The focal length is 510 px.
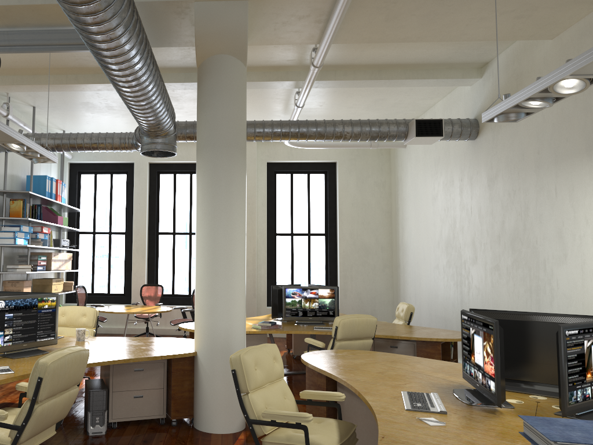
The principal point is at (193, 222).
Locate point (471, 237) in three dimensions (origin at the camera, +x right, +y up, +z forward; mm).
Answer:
(4121, -219, 7618)

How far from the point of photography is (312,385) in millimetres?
4734

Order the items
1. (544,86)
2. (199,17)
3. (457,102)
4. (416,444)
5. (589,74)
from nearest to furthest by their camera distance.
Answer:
1. (416,444)
2. (589,74)
3. (544,86)
4. (199,17)
5. (457,102)

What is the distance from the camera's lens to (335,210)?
11.7 metres

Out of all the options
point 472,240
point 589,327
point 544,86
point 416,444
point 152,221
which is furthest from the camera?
point 152,221

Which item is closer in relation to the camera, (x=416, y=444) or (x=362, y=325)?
(x=416, y=444)

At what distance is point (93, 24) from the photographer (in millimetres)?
3721

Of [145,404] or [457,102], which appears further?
[457,102]

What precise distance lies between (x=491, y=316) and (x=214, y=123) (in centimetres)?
293

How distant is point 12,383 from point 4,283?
2351 millimetres

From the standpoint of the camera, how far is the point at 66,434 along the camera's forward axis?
480cm

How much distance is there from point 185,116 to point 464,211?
514 centimetres

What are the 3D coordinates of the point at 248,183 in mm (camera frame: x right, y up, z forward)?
(1212, 860, 11474)

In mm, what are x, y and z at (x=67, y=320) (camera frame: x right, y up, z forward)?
(-1682, -1306, 6832)

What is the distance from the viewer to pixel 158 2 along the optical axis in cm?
499

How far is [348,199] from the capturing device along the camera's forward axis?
37.8 ft

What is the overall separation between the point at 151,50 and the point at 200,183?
4.47ft

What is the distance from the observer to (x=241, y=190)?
5.15 m

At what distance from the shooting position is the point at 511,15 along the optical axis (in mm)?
5186

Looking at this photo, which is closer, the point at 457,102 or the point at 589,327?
the point at 589,327

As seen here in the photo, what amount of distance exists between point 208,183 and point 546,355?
3068mm

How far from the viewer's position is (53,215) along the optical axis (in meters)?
10.5

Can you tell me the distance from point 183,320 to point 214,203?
198 inches
